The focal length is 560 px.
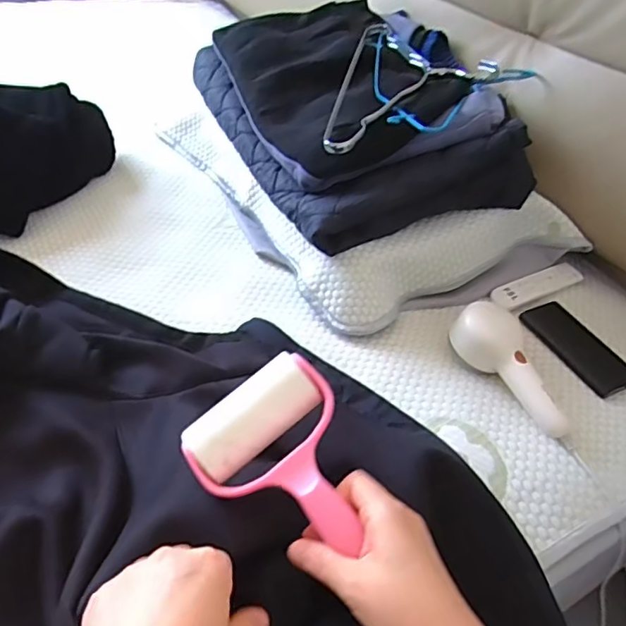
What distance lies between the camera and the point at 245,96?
32.52 inches

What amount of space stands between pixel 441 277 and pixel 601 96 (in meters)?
0.33

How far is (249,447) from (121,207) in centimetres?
58.0

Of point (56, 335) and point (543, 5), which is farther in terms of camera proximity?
point (543, 5)

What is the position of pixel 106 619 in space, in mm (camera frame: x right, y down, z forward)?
(-106, 157, 287)

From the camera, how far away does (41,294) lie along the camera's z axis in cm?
67.6

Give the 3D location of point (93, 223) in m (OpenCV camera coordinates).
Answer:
(-0.325, -0.132, 0.826)

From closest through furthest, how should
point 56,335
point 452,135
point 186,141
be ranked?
point 56,335 < point 452,135 < point 186,141

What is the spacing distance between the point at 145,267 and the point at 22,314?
21.2cm

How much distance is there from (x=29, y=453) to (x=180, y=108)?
782mm

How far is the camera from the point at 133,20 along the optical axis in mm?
1590

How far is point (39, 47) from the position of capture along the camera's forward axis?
1.38 meters

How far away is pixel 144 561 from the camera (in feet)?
1.05

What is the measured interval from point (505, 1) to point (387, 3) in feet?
0.77

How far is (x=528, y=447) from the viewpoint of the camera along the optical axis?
0.58m

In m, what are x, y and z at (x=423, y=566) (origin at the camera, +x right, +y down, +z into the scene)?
(0.068, 0.157, 0.345)

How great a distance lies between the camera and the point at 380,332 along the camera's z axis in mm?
698

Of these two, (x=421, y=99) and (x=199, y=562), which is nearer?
(x=199, y=562)

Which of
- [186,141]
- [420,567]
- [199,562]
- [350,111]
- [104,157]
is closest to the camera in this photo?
[199,562]

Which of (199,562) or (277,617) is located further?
(277,617)

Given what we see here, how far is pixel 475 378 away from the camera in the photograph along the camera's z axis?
648 millimetres

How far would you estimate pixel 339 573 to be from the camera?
1.147 feet

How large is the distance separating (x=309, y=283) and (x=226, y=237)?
186mm
